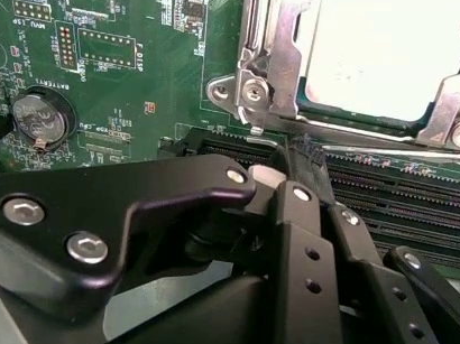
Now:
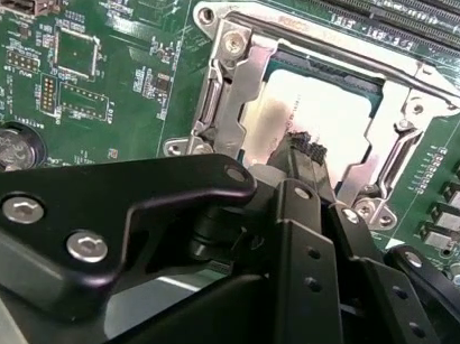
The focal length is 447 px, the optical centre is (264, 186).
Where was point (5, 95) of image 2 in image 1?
[20, 56]
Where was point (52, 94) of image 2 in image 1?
[71, 45]
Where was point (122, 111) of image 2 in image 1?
[153, 53]
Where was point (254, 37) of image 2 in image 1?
out of view
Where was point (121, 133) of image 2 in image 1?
[156, 82]
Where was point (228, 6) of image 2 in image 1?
out of view
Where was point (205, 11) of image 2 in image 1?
out of view
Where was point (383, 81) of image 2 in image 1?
out of view
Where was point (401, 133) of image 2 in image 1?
out of view
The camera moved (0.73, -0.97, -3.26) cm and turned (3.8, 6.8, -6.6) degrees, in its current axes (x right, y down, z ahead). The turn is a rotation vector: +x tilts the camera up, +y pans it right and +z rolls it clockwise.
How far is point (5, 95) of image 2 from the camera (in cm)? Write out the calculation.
In image 1: (20, 56)
Lens distortion: small
Without the rotation = (20, 56) rotated by (-3.8, -6.8, 6.6) degrees = (-32, 48)
Parallax in y = 48 - 95 = -47 px
Pixels from centre = 48 - 186 = -138 px
Depth = (focal length * move down - pixels from centre * move ahead) / parallax = (447 * (-0.97) - (-138) * (-3.26)) / (-47) = (-433.59 - 449.88) / (-47) = -883.47 / (-47) = 18.8 cm
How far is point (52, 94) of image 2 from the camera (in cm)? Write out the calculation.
In image 1: (71, 45)
Lens distortion: small
Without the rotation = (71, 45) rotated by (-3.8, -6.8, 6.6) degrees = (26, 45)
Parallax in y = 45 - 94 = -49 px
Pixels from centre = 45 - 186 = -141 px
Depth = (focal length * move down - pixels from centre * move ahead) / parallax = (447 * (-0.97) - (-141) * (-3.26)) / (-49) = (-433.59 - 459.66) / (-49) = -893.25 / (-49) = 18.2 cm
